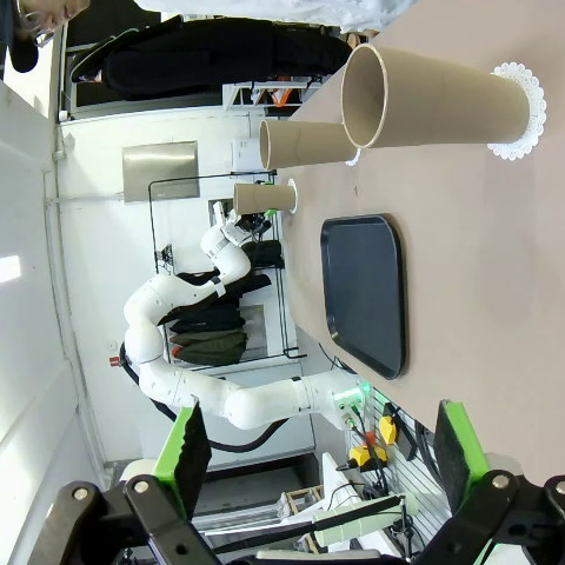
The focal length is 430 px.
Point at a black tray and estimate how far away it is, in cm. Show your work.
Position in the image: (361, 258)
Edge pixels: (359, 217), (370, 366)
Size in pixels = sqrt((370 - 359)**2 + (366 - 217)**2) = 149 px
Real size ~ 26.4 cm
Depth = focal length * real size / size in pixels = 430 * 26.4 / 149 = 76.2 cm
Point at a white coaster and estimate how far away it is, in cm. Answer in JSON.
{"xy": [513, 71], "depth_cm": 33.5}
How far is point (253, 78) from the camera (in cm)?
234.7
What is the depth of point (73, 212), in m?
4.00
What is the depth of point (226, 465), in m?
4.49
